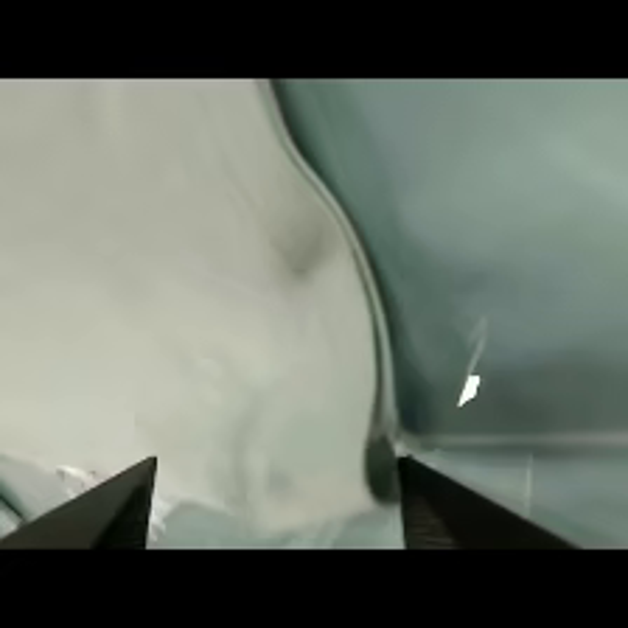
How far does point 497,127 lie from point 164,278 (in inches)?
4.40

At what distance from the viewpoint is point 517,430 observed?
0.504 ft

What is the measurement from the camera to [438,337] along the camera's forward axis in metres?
0.15

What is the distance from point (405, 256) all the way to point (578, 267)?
0.116 ft

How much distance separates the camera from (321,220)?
0.488 ft

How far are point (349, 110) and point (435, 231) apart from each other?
3.0 centimetres

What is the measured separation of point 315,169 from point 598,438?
8.6 centimetres

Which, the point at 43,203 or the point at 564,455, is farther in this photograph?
the point at 43,203

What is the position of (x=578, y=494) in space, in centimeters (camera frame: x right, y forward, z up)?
(7.3, 15.4, -3.5)

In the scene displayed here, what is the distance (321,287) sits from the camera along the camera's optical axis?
16.2cm

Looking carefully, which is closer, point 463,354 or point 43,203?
point 463,354

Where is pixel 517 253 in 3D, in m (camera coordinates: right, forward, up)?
(0.048, 0.126, 0.019)

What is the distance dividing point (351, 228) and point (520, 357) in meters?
0.05

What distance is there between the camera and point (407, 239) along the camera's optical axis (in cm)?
13.9

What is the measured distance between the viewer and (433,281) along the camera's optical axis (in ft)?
0.47

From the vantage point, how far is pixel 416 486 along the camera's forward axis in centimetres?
17.7

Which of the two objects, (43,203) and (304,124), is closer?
(304,124)

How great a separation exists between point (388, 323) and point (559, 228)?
0.05 meters

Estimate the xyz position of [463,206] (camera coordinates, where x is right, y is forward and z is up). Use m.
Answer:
(0.038, 0.127, 0.028)

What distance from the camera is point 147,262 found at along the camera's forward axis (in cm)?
19.6

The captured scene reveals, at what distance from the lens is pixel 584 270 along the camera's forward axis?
121 mm
